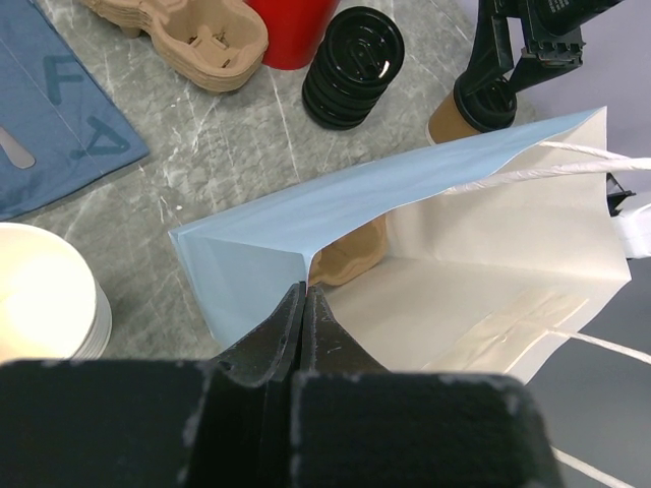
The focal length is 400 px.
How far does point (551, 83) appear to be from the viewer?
0.674 metres

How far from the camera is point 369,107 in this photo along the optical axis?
0.467m

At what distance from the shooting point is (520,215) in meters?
0.291

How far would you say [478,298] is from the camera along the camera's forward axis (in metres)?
0.297

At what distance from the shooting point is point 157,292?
0.383 meters

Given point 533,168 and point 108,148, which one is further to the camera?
point 108,148

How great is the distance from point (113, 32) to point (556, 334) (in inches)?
20.36

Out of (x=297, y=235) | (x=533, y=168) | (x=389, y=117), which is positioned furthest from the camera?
(x=389, y=117)

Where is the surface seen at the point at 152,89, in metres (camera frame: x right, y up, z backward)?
(-0.190, 0.173, -0.437)

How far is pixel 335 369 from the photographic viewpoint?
0.075m

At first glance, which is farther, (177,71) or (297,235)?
(177,71)

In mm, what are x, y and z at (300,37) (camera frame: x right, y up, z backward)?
(-27, 244, -461)

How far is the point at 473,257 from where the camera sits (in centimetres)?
34.4

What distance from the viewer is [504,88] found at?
0.492 meters

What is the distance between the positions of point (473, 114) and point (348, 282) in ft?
0.821

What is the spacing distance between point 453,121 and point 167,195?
347 millimetres

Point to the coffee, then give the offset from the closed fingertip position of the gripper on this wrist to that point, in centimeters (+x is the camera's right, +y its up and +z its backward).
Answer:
(455, 114), offset (16.6, 17.9, -33.4)

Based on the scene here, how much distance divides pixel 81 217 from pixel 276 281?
301 millimetres
